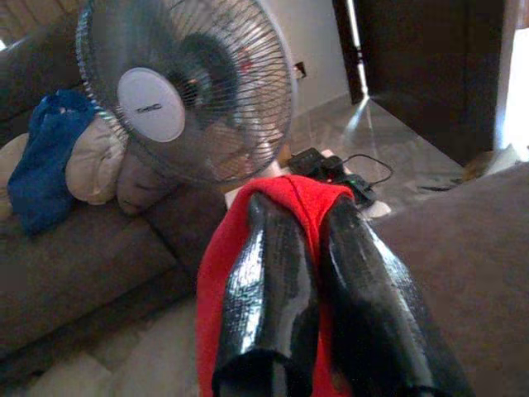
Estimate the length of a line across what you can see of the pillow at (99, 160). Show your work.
True size ≈ 13.0 cm
Edge pixels: (71, 155), (120, 165)
Apparent size = √((120 - 71)² + (165 - 155)²) = 50 px
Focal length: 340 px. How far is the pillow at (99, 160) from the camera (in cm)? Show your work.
Depth = focal length · true size / apparent size = 340 · 13.0 / 50 = 88.4 cm
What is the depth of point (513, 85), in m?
0.870
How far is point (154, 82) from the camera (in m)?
0.403
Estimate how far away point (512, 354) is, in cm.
25.4
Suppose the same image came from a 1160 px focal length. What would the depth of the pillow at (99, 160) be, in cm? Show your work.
Depth = focal length · true size / apparent size = 1160 · 13.0 / 50 = 301.6 cm
